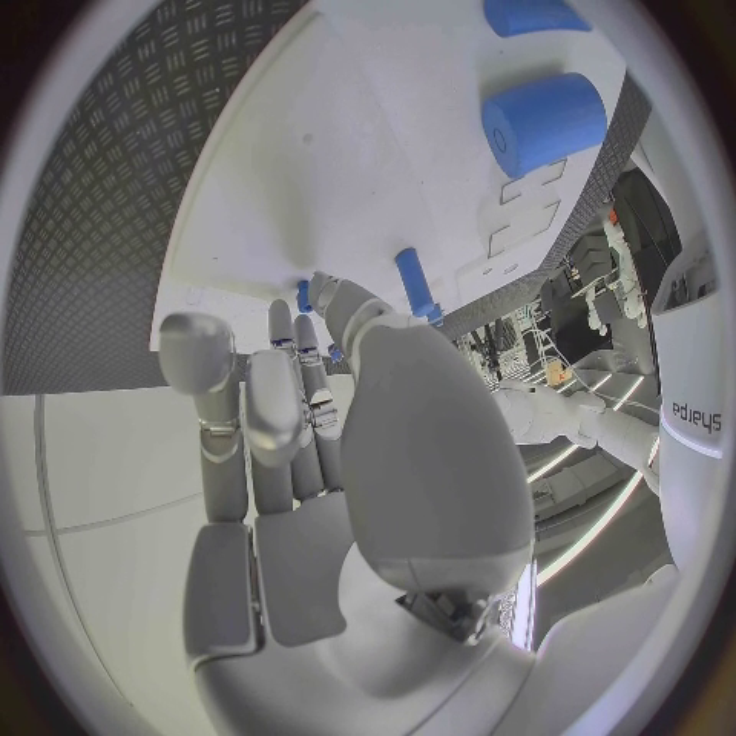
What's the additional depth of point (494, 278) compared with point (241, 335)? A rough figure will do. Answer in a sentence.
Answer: Seen from the camera, point (494, 278) lies further off than point (241, 335) by about 64 mm.
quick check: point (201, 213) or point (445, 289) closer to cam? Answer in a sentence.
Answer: From the camera's viewpoint, the closer of point (201, 213) and point (445, 289) is point (201, 213).
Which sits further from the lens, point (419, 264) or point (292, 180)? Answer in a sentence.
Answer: Comparing point (292, 180) with point (419, 264), the object at greater depth is point (419, 264).
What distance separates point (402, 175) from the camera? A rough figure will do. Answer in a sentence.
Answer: The photo places point (402, 175) at a depth of 86 mm.
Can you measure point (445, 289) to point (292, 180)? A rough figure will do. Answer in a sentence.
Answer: The Euclidean distance from point (445, 289) to point (292, 180) measures 211 mm.
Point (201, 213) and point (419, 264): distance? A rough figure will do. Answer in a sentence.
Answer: From point (201, 213) to point (419, 264) it is 131 mm.
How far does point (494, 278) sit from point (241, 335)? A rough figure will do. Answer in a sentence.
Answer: From point (241, 335) to point (494, 278) it is 318 mm.
